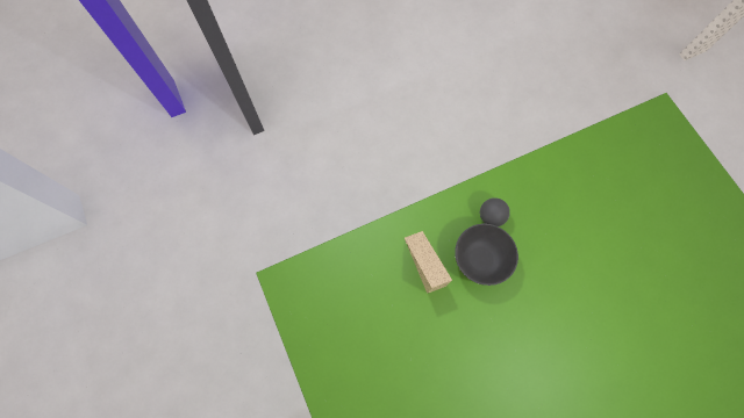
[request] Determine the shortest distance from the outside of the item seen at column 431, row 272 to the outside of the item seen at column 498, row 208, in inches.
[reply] 5.2 inches.
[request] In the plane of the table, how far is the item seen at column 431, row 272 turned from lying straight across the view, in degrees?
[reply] 69 deg.
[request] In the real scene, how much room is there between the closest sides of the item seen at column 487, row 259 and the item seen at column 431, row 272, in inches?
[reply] 1.2 inches.
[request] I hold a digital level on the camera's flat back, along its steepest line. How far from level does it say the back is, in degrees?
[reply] 19 deg.
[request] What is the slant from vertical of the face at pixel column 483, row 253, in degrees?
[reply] 89 deg.
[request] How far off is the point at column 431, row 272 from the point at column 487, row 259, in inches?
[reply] 6.0 inches.
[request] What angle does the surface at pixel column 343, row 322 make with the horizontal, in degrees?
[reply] 0 deg.
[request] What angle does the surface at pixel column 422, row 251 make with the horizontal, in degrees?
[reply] 30 deg.
